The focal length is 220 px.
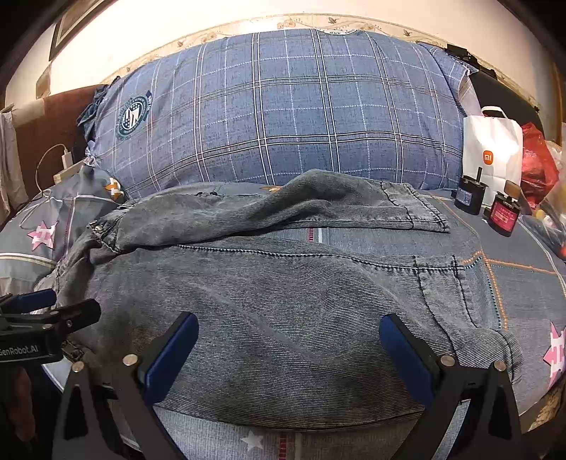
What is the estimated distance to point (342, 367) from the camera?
5.07 inches

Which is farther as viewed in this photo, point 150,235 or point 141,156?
point 141,156

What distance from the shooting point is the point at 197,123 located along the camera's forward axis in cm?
43.5

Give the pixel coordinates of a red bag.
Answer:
[538, 163]

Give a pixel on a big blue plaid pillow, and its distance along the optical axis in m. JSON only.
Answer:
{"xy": [283, 117], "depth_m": 0.420}

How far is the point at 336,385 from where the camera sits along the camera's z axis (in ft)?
0.390

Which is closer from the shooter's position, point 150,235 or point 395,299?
point 395,299

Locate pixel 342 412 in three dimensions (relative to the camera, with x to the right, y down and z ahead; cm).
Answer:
(3.5, 10.3, 10.3)

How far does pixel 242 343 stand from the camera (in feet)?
0.486

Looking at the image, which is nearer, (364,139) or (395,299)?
(395,299)

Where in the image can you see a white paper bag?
[492,152]

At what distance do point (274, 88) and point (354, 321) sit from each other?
48.2cm

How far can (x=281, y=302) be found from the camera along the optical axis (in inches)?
7.09

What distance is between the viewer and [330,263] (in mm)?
206

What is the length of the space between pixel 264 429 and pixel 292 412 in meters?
0.022

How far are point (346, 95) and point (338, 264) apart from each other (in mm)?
400

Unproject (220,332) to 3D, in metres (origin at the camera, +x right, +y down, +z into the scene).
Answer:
(-0.052, 0.068, 0.156)

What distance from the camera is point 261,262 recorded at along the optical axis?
0.222 m

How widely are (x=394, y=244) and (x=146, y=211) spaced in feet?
1.148

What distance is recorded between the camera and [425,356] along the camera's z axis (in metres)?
0.066
